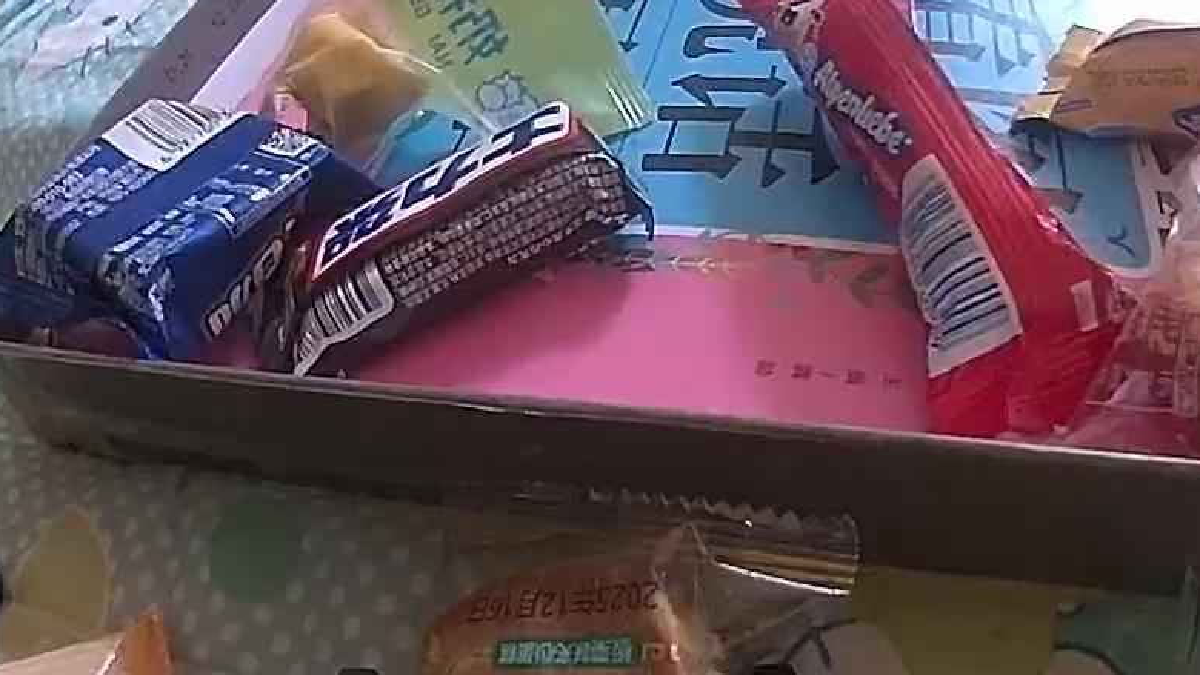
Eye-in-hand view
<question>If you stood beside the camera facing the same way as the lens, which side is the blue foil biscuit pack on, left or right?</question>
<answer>left</answer>
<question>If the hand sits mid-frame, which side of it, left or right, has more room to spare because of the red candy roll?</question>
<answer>left</answer>
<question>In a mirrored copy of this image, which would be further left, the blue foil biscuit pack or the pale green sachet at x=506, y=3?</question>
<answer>the pale green sachet</answer>
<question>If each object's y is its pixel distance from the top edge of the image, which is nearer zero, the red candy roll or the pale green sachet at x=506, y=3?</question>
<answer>the pale green sachet</answer>
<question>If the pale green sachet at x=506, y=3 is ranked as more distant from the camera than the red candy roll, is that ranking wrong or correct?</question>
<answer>correct</answer>
